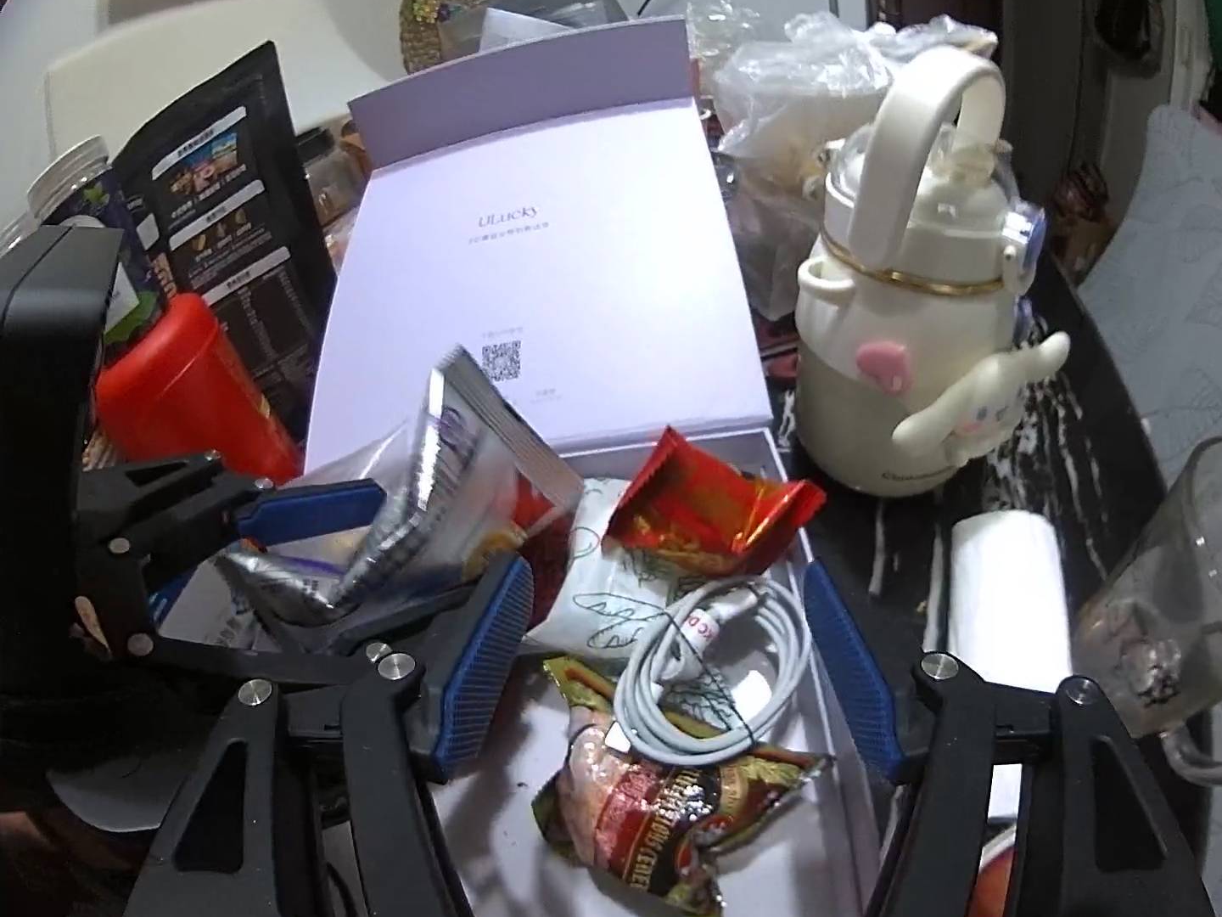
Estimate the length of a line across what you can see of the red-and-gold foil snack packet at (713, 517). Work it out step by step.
True size ≈ 3.8 cm
Edge pixels: (691, 576), (733, 467)
Apparent size = sqrt((733 - 691)^2 + (576 - 467)^2) = 117 px
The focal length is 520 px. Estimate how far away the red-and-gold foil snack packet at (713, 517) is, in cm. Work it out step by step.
Distance = focal length * true size / apparent size = 520 * 3.8 / 117 = 16.9 cm
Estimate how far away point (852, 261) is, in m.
0.172
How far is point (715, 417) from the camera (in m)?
0.207
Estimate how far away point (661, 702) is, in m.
0.138
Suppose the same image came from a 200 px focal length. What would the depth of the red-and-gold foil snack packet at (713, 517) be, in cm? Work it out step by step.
Distance = focal length * true size / apparent size = 200 * 3.8 / 117 = 6.5 cm
